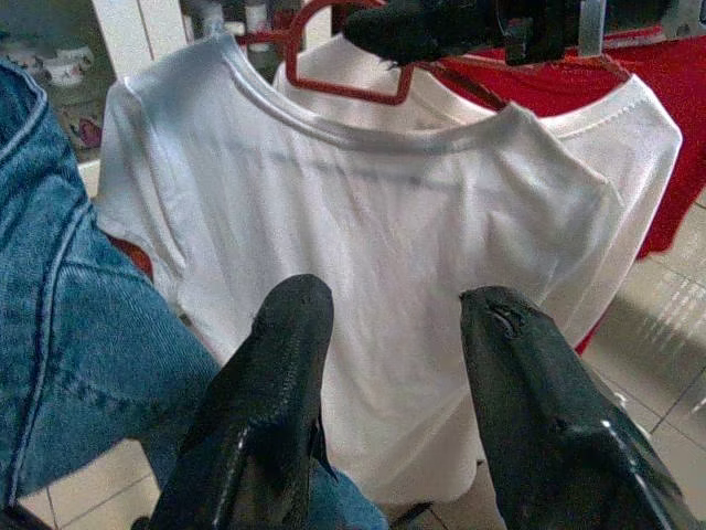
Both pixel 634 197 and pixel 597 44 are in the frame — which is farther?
pixel 634 197

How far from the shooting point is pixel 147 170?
357mm

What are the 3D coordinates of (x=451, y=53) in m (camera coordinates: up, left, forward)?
(0.108, -0.049, 0.230)

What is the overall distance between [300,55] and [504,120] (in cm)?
17.6

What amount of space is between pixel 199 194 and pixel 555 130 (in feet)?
0.94

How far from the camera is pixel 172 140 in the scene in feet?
1.13

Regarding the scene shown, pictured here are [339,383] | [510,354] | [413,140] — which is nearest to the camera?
[510,354]

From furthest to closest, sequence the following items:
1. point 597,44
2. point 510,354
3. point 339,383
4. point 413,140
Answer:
point 339,383, point 413,140, point 597,44, point 510,354

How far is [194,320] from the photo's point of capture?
429mm

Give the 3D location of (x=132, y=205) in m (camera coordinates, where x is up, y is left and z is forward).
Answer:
(0.049, 0.188, 0.378)

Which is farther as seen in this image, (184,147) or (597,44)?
(184,147)

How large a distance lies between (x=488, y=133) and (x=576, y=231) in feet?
0.30

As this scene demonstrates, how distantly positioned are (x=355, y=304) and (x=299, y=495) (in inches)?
12.95

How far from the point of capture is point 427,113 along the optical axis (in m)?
0.35

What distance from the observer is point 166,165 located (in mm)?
352

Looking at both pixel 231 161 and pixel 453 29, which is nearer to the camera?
pixel 453 29

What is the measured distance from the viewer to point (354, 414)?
481mm

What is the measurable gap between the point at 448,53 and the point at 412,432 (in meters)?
0.41

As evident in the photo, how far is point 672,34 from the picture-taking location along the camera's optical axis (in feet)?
0.66

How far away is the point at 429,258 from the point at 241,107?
184mm

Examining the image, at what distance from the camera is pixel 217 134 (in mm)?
337

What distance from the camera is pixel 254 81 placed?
0.31 m

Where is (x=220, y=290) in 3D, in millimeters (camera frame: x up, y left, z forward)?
(-26, 128, 422)
